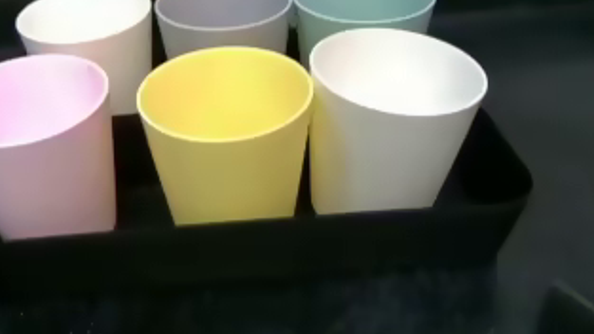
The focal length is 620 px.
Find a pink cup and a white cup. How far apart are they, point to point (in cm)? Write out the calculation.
Pink cup: pixel (23, 114), depth ≈ 28.1 cm
White cup: pixel (399, 84), depth ≈ 28.1 cm
Difference across the image ≈ 17.2 cm
Depth difference = 28.1 - 28.1 = 0.0 cm
Straight-line distance = sqrt(difference across the image^2 + depth difference^2) = sqrt(17.2^2 + 0.0^2) = 17.2 cm
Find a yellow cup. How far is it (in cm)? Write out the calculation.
Pixel: (226, 97)
Edges: (221, 47), (235, 219)
Size in pixels = sqrt((235 - 221)^2 + (219 - 47)^2) = 173 px
Physical size ≈ 7.8 cm
Distance = focal length * physical size / size in pixels = 620 * 7.8 / 173 = 28.0 cm
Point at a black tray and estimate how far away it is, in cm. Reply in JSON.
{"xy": [154, 255], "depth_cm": 26.2}
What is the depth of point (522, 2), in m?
0.494
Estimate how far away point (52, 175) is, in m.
0.247
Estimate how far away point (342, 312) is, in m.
0.265
